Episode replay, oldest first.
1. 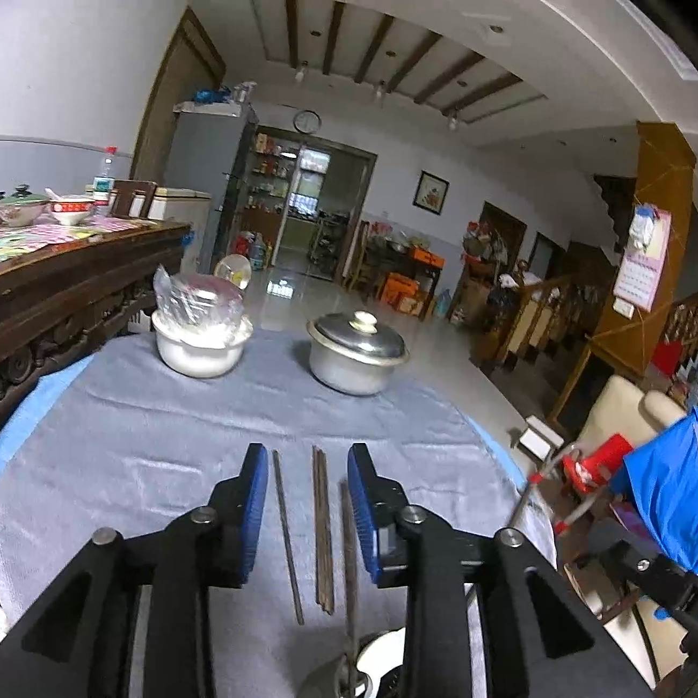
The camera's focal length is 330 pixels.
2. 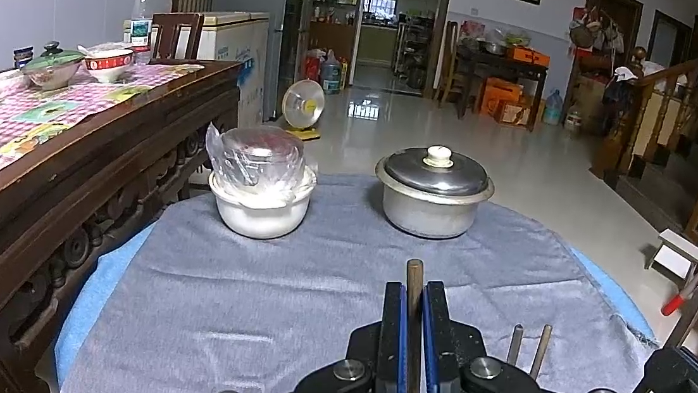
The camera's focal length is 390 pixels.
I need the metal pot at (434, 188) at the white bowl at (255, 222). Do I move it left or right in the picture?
left
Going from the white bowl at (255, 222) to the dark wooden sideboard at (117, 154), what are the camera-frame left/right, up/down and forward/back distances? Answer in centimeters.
20.7 cm to the left / 10.5 cm up / 9.7 cm back
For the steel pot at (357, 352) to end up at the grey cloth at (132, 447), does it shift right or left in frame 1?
left
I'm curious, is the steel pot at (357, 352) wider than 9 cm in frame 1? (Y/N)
Y
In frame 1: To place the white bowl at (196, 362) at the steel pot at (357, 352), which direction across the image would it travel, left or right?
right
